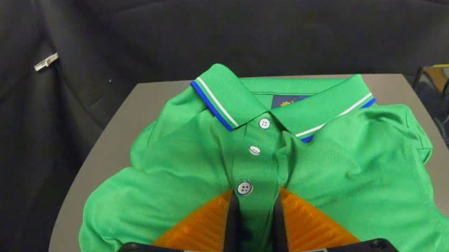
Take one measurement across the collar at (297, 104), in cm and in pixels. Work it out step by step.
Actual size ≈ 13.7 cm
Edge pixels: (201, 97), (353, 109)
Size in the image = √((353 - 201)² + (109 - 97)²) = 152 px
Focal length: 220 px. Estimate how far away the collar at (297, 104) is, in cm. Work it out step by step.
Distance = focal length × actual size / size in the image = 220 × 13.7 / 152 = 19.8 cm
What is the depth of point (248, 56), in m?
0.718
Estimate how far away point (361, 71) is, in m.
0.771
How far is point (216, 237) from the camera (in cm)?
8.3
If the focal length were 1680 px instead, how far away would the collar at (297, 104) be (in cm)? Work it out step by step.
Distance = focal length × actual size / size in the image = 1680 × 13.7 / 152 = 151.4 cm
